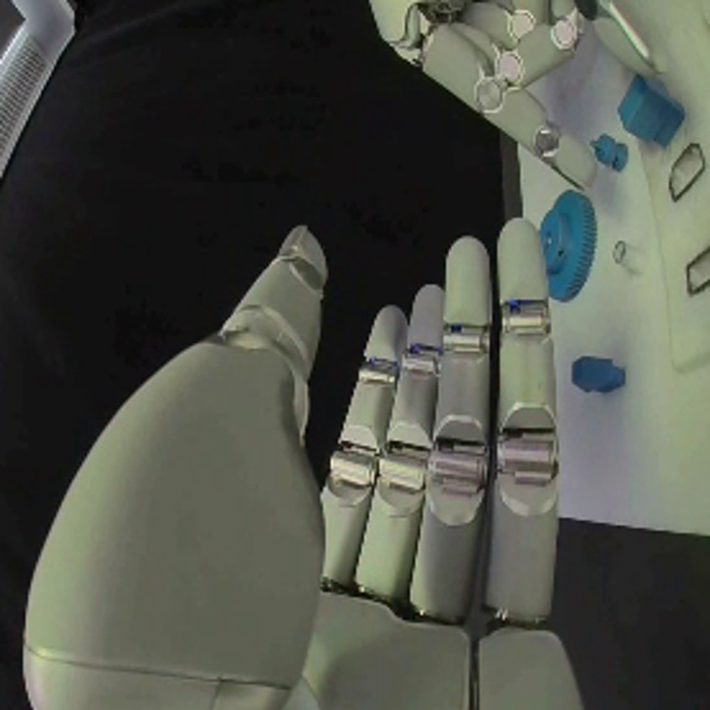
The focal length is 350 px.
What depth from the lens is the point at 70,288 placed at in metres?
0.656

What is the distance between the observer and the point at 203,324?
0.615 metres

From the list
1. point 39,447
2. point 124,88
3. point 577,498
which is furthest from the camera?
point 124,88

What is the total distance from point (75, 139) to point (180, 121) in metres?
0.410

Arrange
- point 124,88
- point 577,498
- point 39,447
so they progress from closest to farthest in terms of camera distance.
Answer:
point 577,498 → point 39,447 → point 124,88

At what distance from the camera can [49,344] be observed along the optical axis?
0.640m

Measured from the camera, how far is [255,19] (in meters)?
0.744

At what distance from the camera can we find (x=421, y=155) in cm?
66.2

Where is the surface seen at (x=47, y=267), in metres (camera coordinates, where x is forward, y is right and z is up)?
(0.676, -0.805, 0.209)

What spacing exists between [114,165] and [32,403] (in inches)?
21.48

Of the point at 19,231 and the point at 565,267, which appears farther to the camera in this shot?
the point at 19,231

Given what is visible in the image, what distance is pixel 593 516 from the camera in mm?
164

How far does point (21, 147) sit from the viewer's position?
2.580ft

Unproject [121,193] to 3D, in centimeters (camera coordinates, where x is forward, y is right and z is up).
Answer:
(68.3, -54.8, 33.0)

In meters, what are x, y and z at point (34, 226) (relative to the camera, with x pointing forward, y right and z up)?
(0.707, -0.916, 0.332)

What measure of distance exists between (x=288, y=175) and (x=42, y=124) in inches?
39.73

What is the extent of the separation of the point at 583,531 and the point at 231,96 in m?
0.877

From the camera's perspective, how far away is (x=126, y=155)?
701mm

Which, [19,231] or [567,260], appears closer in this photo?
[567,260]

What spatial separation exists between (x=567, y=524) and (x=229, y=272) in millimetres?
612

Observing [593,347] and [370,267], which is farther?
[370,267]

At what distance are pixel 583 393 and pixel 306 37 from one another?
866 millimetres

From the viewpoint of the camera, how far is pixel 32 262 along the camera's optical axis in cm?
68.7
